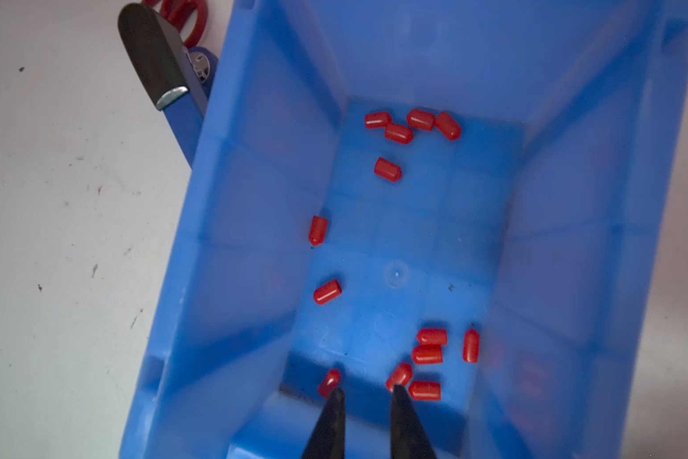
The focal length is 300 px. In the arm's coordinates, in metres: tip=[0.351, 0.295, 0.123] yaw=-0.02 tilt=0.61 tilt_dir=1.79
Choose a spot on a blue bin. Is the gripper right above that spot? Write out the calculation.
Blue bin: pixel (259, 197)
Where the gripper would land: (398, 334)
Error right in the picture ~ -0.063 m
Error up in the picture ~ 0.072 m
Picture right, in the arm's axes = (cos(yaw), sin(yaw)) = (cos(-0.02), sin(-0.02)) = (1.000, -0.020)
Picture up, in the arm's axes = (-sin(yaw), cos(yaw)) = (0.020, 1.000)
Move = error right * picture right + error up * picture up = -0.063 * (1.000, -0.020) + 0.072 * (0.020, 1.000) = (-0.062, 0.073) m
New position = tip + move = (0.351, 0.295) + (-0.062, 0.073) = (0.289, 0.368) m
Distance to move = sqrt((-0.062)**2 + 0.073**2) = 0.096 m
Lined up (within 0.02 m)? 0.096 >= 0.02, so no
